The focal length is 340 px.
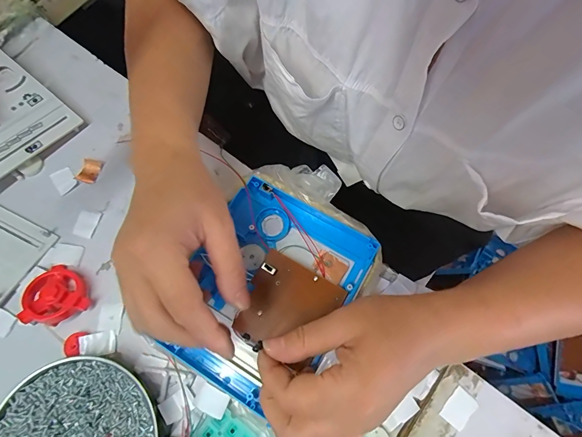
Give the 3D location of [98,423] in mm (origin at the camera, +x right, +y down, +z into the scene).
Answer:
(-161, 172, 283)

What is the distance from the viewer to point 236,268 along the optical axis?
217 mm

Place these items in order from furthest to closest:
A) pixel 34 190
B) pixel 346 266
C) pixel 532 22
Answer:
1. pixel 34 190
2. pixel 346 266
3. pixel 532 22

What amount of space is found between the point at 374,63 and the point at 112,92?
0.32m

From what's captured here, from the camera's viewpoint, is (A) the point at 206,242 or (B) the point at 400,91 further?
(B) the point at 400,91

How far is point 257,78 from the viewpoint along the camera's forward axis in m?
0.40

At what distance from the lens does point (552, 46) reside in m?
0.17

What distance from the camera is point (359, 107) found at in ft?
0.88

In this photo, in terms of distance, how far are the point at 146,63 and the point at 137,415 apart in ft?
0.97

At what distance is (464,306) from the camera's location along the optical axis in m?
0.21

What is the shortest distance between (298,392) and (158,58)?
27.4cm

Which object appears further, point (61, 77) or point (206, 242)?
point (61, 77)

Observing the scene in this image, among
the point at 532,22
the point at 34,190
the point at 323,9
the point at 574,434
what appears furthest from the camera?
the point at 574,434

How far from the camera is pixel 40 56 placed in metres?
0.41

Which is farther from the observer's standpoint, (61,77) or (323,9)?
(61,77)

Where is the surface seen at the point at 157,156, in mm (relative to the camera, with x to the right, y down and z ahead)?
(-91, -42, 228)

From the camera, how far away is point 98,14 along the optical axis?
50.0cm

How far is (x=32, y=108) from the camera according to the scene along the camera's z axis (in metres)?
0.36

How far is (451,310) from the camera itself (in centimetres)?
21.5

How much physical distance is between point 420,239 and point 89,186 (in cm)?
38.3

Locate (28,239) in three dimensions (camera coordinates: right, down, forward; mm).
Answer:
(-260, 21, 334)

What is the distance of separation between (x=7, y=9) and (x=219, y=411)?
0.53 metres

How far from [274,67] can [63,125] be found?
246mm
